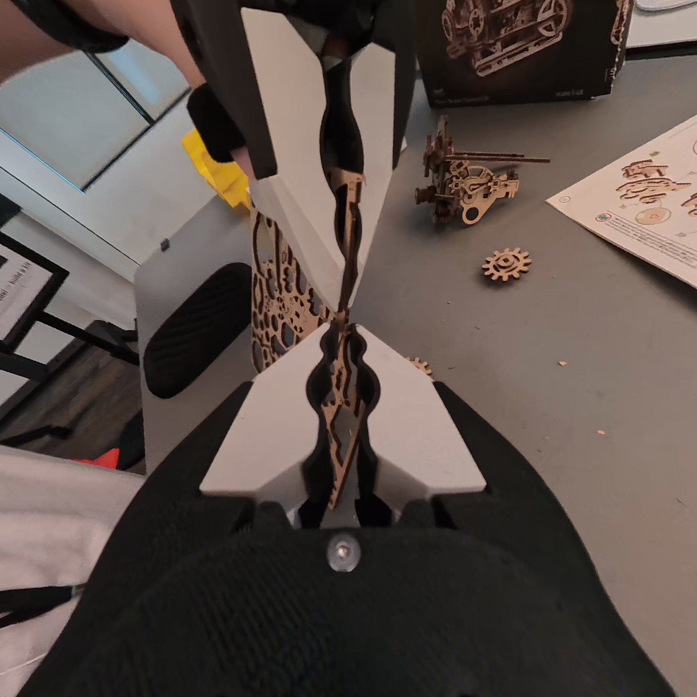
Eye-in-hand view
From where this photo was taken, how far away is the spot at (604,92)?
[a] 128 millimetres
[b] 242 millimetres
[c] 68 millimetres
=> b
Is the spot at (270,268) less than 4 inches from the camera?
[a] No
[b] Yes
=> a
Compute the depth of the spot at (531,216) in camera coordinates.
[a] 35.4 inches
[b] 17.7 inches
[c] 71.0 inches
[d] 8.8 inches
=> d
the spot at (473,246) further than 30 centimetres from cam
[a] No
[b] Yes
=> a
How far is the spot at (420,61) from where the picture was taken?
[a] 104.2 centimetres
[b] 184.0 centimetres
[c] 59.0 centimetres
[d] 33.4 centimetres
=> d
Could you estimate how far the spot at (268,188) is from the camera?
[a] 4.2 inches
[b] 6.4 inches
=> a
